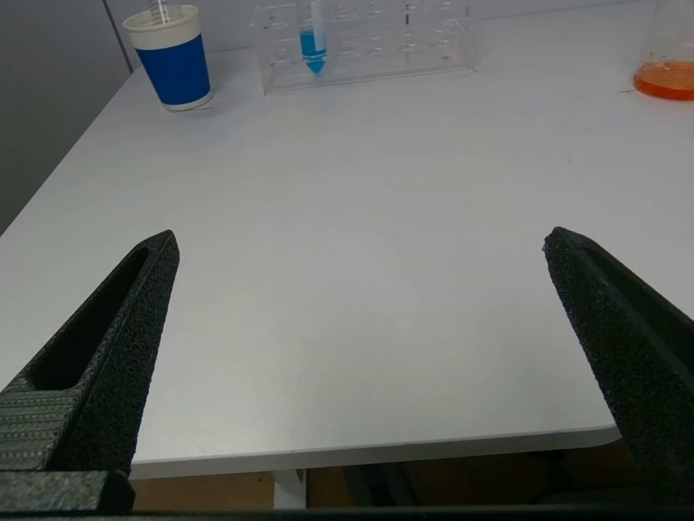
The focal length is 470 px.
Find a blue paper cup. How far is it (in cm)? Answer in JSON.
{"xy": [163, 31], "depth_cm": 45.1}
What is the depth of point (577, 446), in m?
0.213
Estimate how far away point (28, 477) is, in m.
0.061
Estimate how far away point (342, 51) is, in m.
0.535
